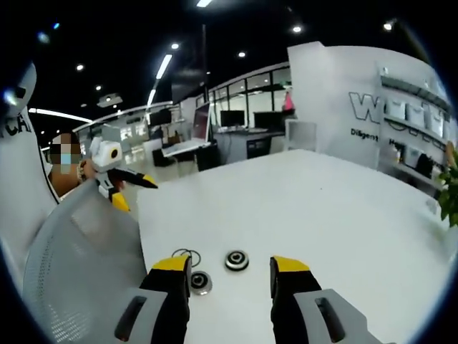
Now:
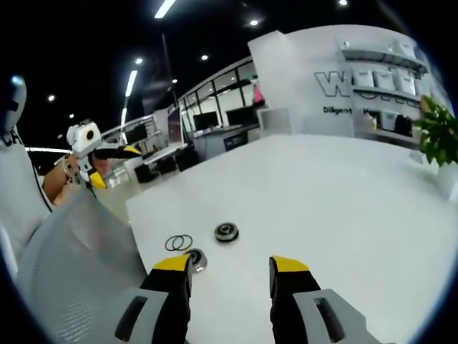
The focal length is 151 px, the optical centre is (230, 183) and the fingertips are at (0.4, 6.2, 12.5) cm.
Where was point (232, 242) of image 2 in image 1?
[241, 271]
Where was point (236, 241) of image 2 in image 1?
[245, 270]
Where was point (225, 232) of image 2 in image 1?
[235, 261]
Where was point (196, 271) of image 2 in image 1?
[200, 294]
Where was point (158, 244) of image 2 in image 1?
[164, 250]
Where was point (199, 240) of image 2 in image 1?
[207, 261]
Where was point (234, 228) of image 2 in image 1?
[245, 258]
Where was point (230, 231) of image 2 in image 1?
[240, 260]
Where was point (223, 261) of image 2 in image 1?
[230, 288]
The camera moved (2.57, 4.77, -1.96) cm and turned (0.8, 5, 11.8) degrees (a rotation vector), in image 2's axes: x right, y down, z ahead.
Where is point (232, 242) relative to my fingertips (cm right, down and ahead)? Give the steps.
In image 1: (241, 271)
Lens distortion: too large to triangulate
Estimated depth ≈ 25.5 cm
Right of the camera ≈ 0.2 cm
Down from the camera ≈ 10.5 cm
From the fingertips = (right, down, depth) − fingertips = (0.2, 10.5, 25.5) − (0.4, 6.2, 12.5) = (-0.2, 4.3, 13.0) cm
Is that point where the fingertips would close? no
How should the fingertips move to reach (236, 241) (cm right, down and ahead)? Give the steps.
In image 1: (245, 270)
Lens distortion: too large to triangulate
Estimated depth ≈ 25.5 cm
Right of the camera ≈ 1.0 cm
Down from the camera ≈ 10.2 cm
From the fingertips = (right, down, depth) − fingertips = (1.0, 10.2, 25.5) − (0.4, 6.2, 12.5) = (0.6, 4.0, 13.0) cm
Is that point where the fingertips would close? no
